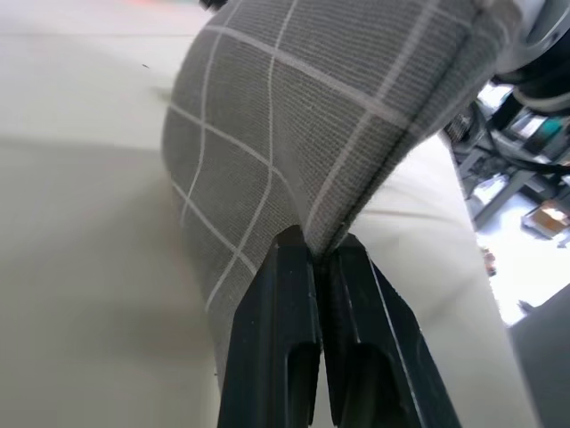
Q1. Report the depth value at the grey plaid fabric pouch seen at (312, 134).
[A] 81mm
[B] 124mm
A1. A

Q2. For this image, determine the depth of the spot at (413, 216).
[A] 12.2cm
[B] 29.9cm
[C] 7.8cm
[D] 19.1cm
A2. B

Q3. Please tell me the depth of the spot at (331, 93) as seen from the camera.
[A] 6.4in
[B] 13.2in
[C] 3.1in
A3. C

